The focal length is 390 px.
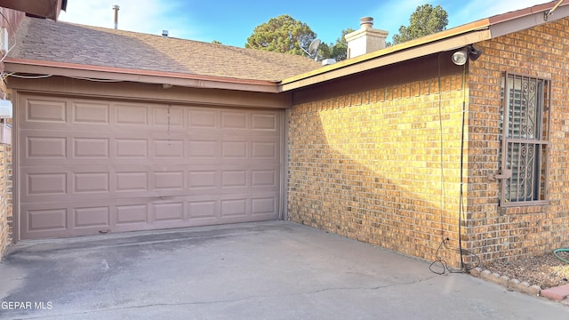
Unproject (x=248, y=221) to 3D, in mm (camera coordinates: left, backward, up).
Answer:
(737, -8023, -1265)

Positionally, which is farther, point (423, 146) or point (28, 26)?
point (28, 26)

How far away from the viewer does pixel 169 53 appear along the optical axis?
27.0 ft

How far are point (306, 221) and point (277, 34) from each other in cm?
2212

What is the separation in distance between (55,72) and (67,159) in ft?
4.82

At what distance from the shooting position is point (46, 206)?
6.33 meters

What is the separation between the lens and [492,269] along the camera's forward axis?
15.4 ft

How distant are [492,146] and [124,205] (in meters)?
5.84

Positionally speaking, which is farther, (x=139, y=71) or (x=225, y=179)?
(x=225, y=179)

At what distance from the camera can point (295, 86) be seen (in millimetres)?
6992

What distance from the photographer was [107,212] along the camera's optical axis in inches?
266

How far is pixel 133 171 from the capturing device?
6.96m

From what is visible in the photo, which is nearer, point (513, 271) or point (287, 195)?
point (513, 271)

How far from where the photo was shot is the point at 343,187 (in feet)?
22.1

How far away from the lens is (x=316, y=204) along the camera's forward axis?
7465mm

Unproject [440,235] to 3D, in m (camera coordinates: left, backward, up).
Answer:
(-1.99, -5.00, -0.96)

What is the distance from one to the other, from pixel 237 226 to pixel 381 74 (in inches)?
154

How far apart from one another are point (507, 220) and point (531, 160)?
3.11 feet

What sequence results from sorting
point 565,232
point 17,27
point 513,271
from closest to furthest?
1. point 513,271
2. point 565,232
3. point 17,27

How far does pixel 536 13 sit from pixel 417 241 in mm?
3056

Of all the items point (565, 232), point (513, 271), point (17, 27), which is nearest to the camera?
point (513, 271)

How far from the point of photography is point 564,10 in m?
4.62

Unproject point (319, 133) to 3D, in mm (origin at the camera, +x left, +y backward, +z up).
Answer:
(-662, -7387, 494)
